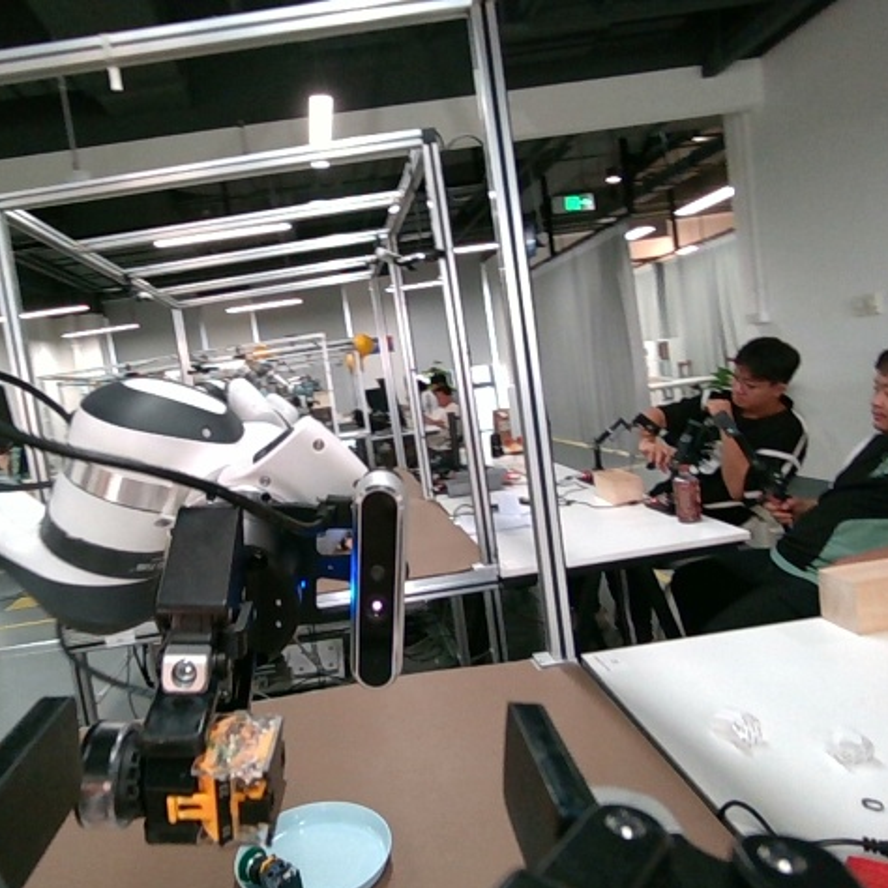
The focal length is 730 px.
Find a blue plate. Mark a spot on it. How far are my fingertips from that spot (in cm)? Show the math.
Where the fingertips would meet: pixel (299, 716), depth ≈ 16.4 cm
Blue plate: pixel (336, 842), depth ≈ 85.8 cm
Ahead = object depth − fingertip depth = 85.8 − 16.4 = 69.4 cm
Right of the fingertips ≈ -0.2 cm
Down from the fingertips ≈ 40.4 cm
Total distance = √(ahead² + right² + down²) = √(69.4² + (-0.2)² + 40.4²) = 80.3 cm
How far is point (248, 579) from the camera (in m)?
0.39
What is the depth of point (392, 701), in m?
1.24
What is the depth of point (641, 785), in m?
0.90
